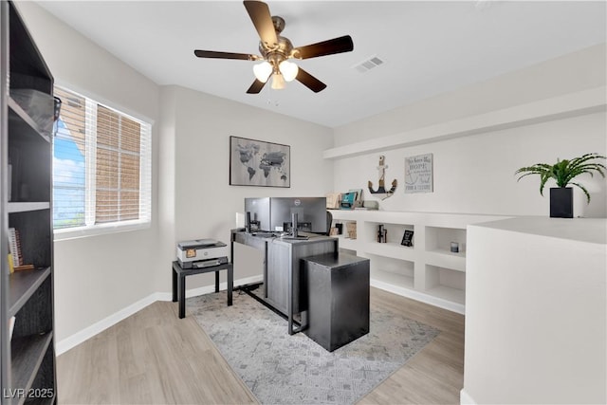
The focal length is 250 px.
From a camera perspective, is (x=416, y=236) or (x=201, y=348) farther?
(x=416, y=236)

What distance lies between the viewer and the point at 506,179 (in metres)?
2.81

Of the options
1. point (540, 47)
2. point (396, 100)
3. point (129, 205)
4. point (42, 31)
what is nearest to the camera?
point (42, 31)

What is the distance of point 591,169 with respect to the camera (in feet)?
7.32

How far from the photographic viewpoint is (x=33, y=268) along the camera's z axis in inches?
51.6

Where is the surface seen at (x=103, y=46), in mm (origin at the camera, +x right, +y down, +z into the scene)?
(-1893, -1483, 2354)

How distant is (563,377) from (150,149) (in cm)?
379

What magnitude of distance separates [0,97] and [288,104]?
3237mm

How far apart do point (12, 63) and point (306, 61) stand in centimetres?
213

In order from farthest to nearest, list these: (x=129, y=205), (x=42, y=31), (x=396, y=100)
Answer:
(x=396, y=100) → (x=129, y=205) → (x=42, y=31)

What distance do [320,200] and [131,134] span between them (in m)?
2.29

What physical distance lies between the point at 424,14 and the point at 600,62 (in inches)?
69.2

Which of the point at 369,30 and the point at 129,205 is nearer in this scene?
the point at 369,30

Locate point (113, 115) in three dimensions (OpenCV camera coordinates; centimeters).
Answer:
(-201, -92, 262)

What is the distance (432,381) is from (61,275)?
3.03 meters

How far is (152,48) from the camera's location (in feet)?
7.78

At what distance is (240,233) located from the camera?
3.25m

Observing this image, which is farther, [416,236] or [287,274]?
[416,236]

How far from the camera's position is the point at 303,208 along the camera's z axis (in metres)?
2.74

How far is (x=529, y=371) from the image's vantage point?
3.54 feet

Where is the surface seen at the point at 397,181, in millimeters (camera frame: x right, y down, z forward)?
(1458, -322, 3836)

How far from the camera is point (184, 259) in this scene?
2.72 meters

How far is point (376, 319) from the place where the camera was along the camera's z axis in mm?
2672
